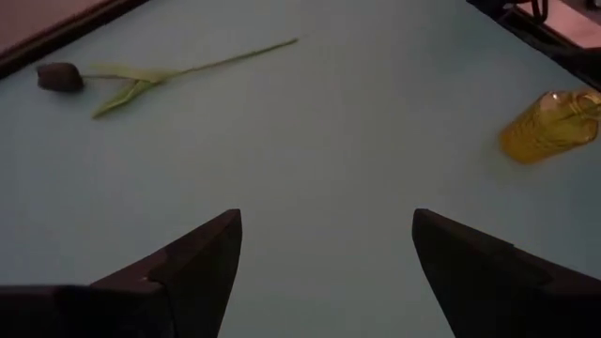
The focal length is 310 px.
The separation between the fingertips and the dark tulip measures 404 mm.
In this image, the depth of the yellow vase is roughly 349 mm.
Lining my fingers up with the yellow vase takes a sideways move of 278 mm right.
